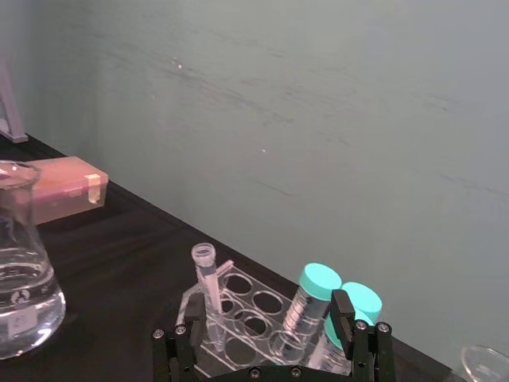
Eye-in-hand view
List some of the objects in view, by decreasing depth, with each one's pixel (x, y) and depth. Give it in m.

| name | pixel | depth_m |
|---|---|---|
| pink plastic box | [66, 186] | 0.423 |
| tube with teal cap | [317, 282] | 0.255 |
| clear plastic test tube | [203, 255] | 0.250 |
| glass Erlenmeyer flask | [33, 302] | 0.249 |
| tube with teal cap | [364, 299] | 0.247 |
| tube with teal cap | [328, 356] | 0.225 |

